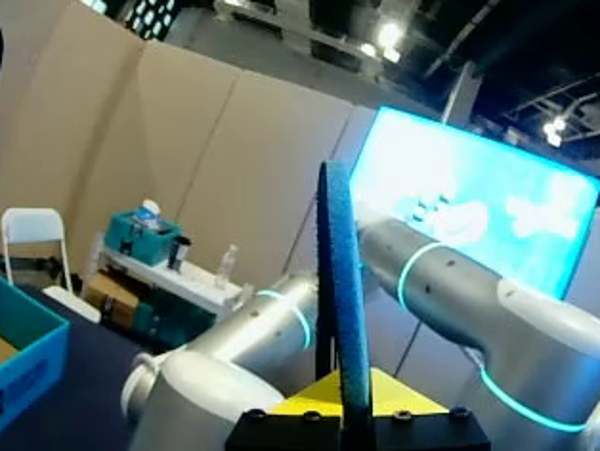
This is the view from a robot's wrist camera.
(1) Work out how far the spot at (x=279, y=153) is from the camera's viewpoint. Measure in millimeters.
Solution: 2346 millimeters.
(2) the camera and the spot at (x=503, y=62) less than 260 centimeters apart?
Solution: No.
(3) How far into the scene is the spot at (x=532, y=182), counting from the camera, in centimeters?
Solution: 139.2 centimeters.
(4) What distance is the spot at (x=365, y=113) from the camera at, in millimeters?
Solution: 2215 millimeters.
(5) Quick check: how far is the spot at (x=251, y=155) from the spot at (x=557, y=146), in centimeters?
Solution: 650.3 centimeters.
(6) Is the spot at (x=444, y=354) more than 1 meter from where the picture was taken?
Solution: Yes.
